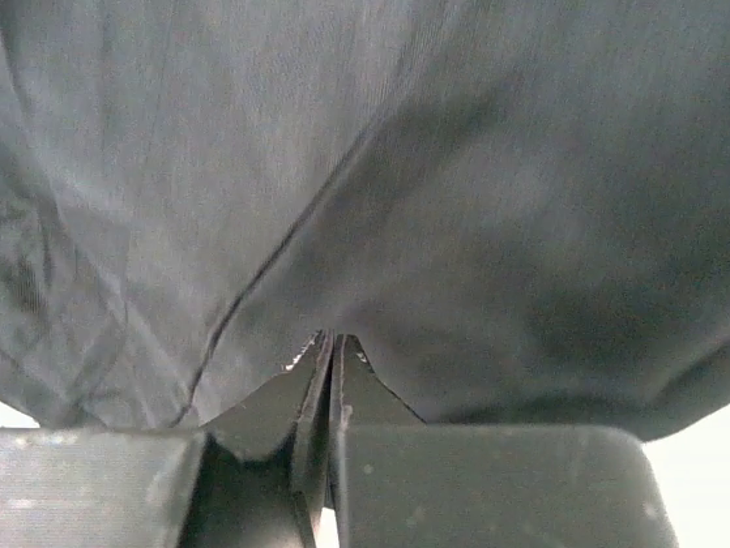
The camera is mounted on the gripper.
Could you tell me how far apart the spot at (301, 510) and the clothing near (329, 138) really are? Use a full sentence.
The direct distance between the spot at (301, 510) and the clothing near (329, 138) works out to 9.8 cm.
What distance separates the spot at (543, 411) from the camera? Use a full sentence.
Looking through the camera, the spot at (543, 411) is about 14.4 cm away.
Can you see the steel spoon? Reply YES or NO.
NO
